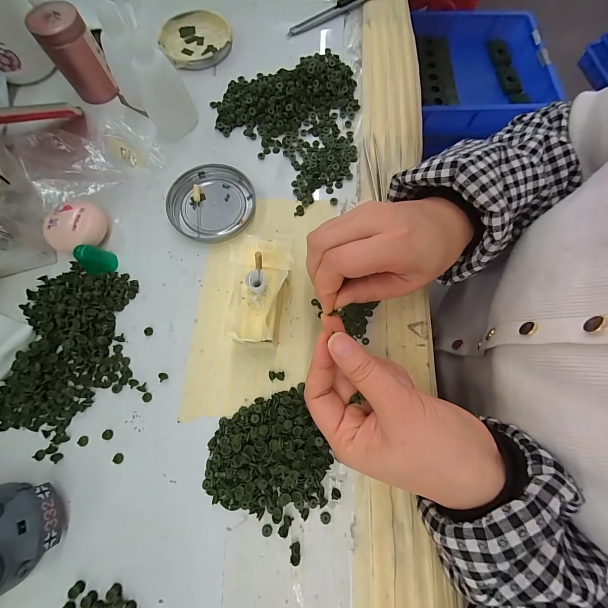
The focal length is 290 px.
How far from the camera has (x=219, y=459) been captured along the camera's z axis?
0.209 m

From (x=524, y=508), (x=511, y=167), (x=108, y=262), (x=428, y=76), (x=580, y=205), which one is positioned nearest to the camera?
(x=524, y=508)

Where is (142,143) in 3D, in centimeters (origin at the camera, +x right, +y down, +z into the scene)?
(-15.8, -15.7, 28.2)

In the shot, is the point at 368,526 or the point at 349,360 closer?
the point at 349,360

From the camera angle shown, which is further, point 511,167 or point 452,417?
point 511,167

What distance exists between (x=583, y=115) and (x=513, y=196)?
0.419 feet

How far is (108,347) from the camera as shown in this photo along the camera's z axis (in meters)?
0.234

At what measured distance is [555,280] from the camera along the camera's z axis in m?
0.187

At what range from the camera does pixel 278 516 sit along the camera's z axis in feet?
0.652

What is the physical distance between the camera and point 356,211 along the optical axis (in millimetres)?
190

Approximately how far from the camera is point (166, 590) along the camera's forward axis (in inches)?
7.56

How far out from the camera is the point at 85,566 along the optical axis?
0.196 meters

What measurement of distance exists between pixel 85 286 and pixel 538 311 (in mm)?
341

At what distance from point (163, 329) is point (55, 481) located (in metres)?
0.128

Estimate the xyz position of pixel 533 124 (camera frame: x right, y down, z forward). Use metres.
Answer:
(0.213, -0.167, 0.267)

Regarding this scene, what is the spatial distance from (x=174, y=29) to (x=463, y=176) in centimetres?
37.5

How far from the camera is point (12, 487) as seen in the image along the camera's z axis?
20.0 cm

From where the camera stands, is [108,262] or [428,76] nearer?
[108,262]

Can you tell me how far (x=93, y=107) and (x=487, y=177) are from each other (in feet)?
1.256

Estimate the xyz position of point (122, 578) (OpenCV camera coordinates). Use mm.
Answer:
(-123, 185, 195)

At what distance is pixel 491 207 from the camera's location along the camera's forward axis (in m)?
0.188

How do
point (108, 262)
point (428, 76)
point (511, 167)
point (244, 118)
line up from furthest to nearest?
point (428, 76) → point (244, 118) → point (108, 262) → point (511, 167)

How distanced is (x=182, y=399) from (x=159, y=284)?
0.329 ft
